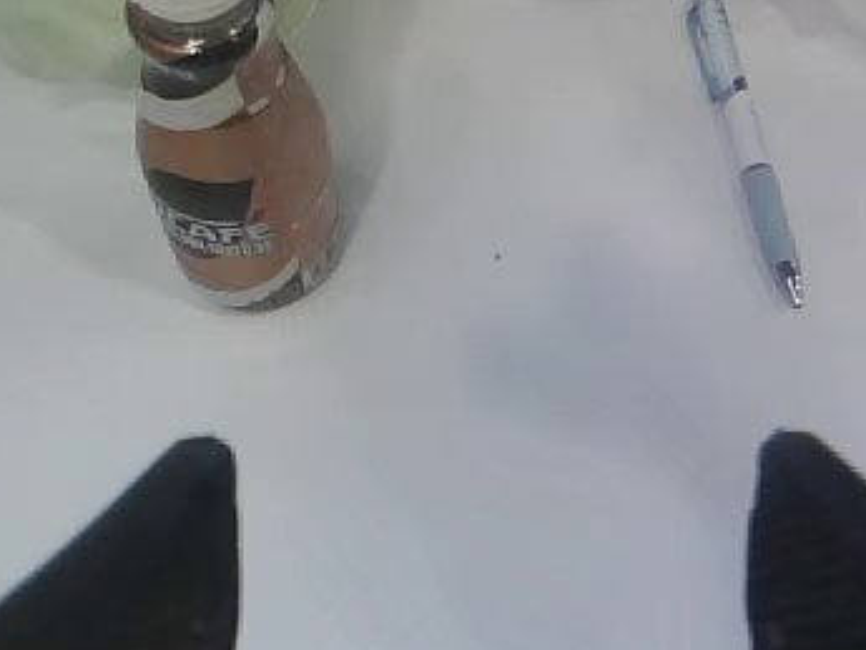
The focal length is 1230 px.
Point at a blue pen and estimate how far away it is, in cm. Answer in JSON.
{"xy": [706, 11], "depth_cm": 48.6}
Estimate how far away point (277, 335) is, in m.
0.423
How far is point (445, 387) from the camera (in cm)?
41.5
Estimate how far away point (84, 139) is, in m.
0.460
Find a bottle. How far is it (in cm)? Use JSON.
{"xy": [232, 139], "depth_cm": 34.2}
